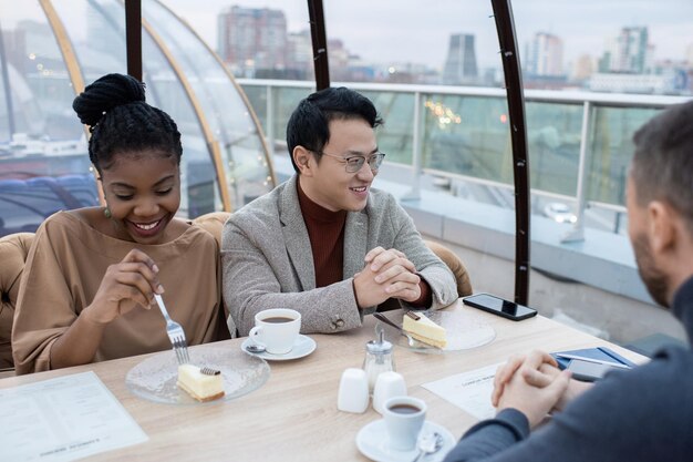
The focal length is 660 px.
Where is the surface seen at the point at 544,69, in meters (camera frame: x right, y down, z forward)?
(1.42, -1.16, 4.78)

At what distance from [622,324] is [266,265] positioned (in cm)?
306

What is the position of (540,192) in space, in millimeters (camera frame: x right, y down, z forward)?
(1437, -287, 4914)

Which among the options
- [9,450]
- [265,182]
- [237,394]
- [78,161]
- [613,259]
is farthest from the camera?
[265,182]

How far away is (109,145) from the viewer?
1778mm

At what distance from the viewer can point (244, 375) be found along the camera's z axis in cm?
153

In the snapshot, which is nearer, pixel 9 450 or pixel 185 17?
pixel 9 450

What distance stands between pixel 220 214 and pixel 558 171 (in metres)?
2.96

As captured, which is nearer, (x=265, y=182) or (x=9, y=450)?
(x=9, y=450)

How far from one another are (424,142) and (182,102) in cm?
228

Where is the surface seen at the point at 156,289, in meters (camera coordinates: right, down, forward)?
(-0.46, 0.14, 1.60)

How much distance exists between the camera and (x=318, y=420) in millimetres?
1313

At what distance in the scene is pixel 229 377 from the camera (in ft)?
4.99

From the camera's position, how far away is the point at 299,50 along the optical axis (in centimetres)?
450

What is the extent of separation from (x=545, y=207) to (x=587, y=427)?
4.25m

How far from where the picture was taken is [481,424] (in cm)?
110

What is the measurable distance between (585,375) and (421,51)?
4.65 meters

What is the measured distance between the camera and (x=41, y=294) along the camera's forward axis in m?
1.68

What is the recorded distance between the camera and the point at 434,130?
5.74 m

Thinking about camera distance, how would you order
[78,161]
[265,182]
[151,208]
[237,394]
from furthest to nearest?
[265,182]
[78,161]
[151,208]
[237,394]

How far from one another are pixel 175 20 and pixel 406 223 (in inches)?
156

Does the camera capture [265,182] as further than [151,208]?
Yes

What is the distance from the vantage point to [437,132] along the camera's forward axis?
226 inches
